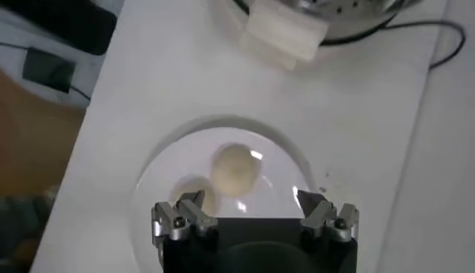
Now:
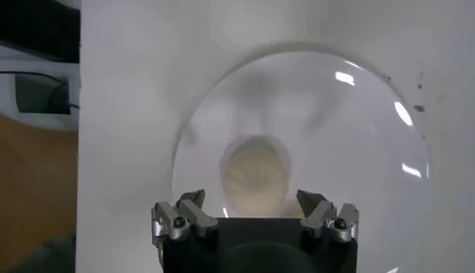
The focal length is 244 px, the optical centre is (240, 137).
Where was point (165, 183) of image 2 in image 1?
[126, 193]
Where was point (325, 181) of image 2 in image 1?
hidden
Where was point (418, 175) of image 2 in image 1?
hidden
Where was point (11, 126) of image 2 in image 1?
[10, 89]
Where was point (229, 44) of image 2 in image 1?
[204, 105]
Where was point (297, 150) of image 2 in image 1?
[232, 196]
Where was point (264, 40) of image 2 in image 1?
[231, 109]
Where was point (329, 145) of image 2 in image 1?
[256, 198]
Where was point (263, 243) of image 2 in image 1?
on the gripper
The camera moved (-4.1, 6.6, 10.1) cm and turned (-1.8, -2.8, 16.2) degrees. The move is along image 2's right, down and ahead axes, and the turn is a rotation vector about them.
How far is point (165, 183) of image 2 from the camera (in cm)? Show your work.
In image 1: (126, 193)
Lens distortion: small
Corrected for the turn = (126, 193) rotated by (1.8, 2.8, -16.2) degrees = (159, 211)
Disparity in y = 211 − 183 = 28 px
Pixels from centre = 211 − 137 = 74 px
Depth = (focal length × move down − pixels from centre × move ahead) ÷ disparity = (244 × 6.6 − 74 × 10.1) ÷ 28 = (1610.4 − 747.4) ÷ 28 = 863 ÷ 28 = 30.8 cm
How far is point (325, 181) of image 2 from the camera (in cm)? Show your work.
In image 1: hidden, so can't triangulate
Estimated depth ≈ 31.1 cm
